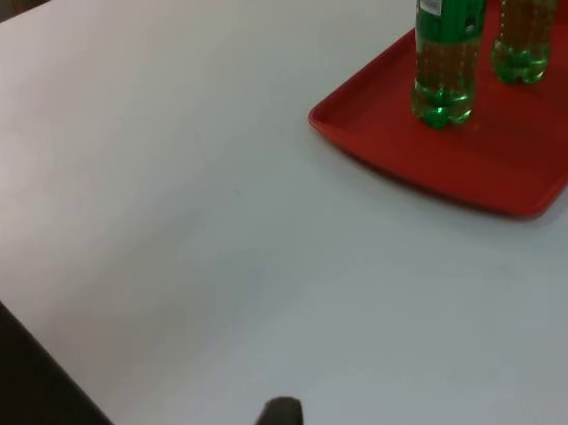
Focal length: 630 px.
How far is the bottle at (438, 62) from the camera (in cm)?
57.6
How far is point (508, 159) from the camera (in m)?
0.592
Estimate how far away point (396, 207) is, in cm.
56.6
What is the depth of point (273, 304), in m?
0.502
